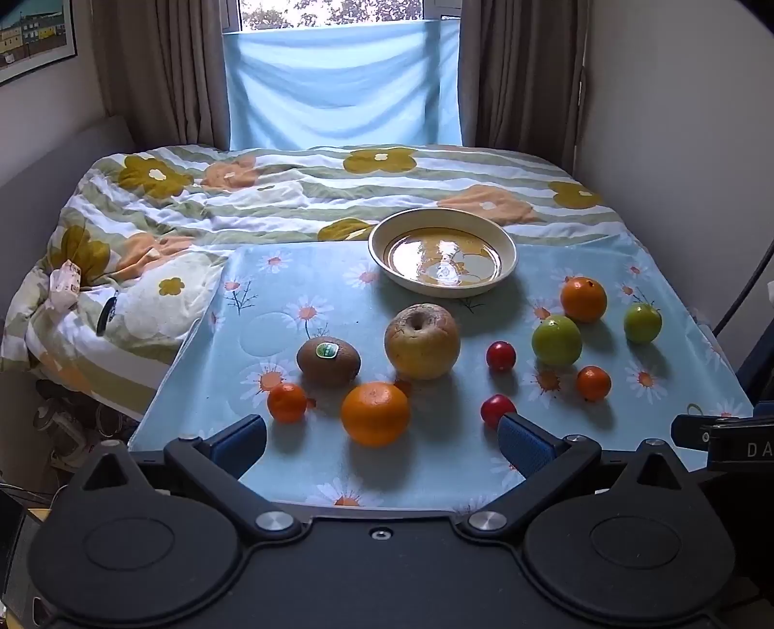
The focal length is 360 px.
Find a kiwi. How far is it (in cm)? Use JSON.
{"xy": [329, 361], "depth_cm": 33.4}
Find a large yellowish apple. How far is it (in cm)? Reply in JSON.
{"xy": [423, 337], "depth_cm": 31.7}
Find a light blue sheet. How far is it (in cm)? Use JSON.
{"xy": [382, 82], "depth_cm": 137.8}
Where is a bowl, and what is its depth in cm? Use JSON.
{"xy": [436, 252], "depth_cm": 49.6}
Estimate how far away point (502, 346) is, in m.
0.350
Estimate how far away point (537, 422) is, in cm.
31.6
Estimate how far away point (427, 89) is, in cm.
140.8
